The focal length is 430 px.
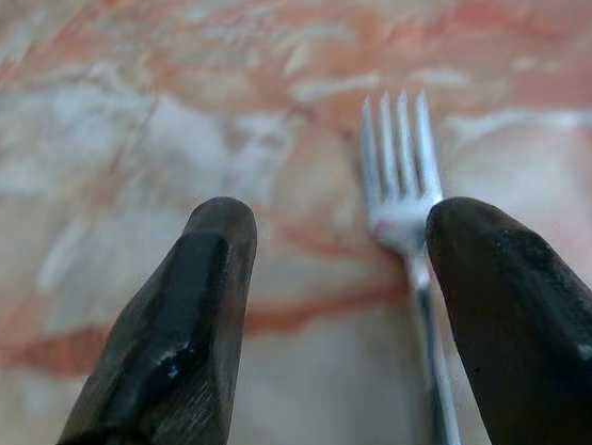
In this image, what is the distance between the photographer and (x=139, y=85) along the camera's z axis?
0.203 meters

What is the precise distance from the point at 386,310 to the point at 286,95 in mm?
103

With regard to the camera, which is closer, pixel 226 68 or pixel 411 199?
pixel 411 199

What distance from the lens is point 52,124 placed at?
19.9 cm

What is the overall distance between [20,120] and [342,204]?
0.555ft

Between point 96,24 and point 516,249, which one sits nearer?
point 516,249

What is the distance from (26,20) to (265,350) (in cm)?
26.9

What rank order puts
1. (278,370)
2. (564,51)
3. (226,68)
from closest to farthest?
(278,370)
(564,51)
(226,68)

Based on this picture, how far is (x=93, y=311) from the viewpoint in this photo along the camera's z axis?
14.0 centimetres

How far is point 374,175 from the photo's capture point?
0.149 m

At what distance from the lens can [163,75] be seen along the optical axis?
0.204 metres

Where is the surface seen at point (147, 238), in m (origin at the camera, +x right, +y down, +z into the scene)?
(-0.054, 0.006, 0.153)

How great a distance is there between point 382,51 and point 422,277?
0.358 ft

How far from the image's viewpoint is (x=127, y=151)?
0.180 meters

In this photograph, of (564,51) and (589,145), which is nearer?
(589,145)

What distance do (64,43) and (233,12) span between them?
10.1 cm

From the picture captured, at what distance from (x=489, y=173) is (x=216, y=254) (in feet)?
0.353

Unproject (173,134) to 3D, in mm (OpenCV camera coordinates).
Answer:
(-53, -38, 180)

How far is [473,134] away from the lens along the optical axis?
15.2 cm

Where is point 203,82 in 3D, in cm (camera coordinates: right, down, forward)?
(-4.4, -6.5, 19.6)

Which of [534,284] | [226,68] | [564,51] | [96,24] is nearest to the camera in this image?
[534,284]

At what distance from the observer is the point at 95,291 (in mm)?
144

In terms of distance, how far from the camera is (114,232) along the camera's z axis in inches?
6.16
